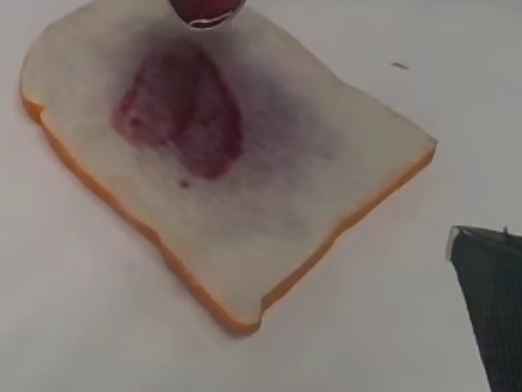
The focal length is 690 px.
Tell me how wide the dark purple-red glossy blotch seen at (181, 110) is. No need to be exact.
~4 cm
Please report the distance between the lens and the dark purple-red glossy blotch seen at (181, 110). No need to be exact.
~24 cm
